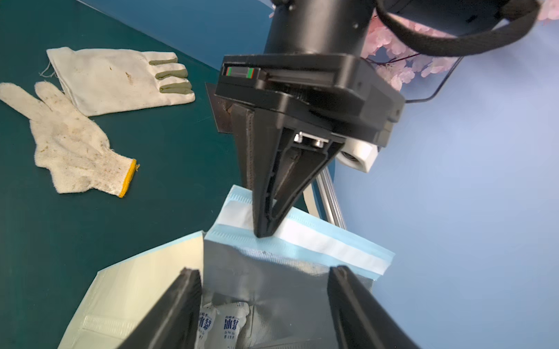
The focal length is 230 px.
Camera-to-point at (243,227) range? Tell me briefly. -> Maybe 0.153 m.
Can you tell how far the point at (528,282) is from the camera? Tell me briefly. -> I'd estimate 0.423 m.
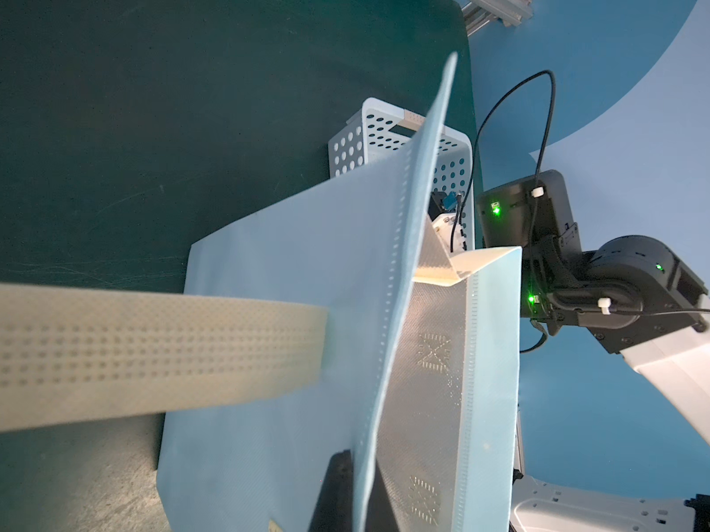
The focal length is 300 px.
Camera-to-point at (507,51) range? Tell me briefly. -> Maybe 0.582 m.
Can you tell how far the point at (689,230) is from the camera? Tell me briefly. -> I'd estimate 0.444 m.
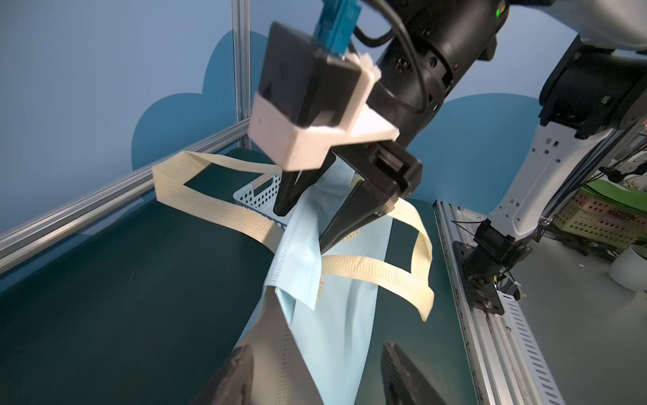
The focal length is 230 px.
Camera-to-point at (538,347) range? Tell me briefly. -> Maybe 0.416 m.
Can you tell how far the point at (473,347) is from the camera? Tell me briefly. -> I'd estimate 0.387 m.
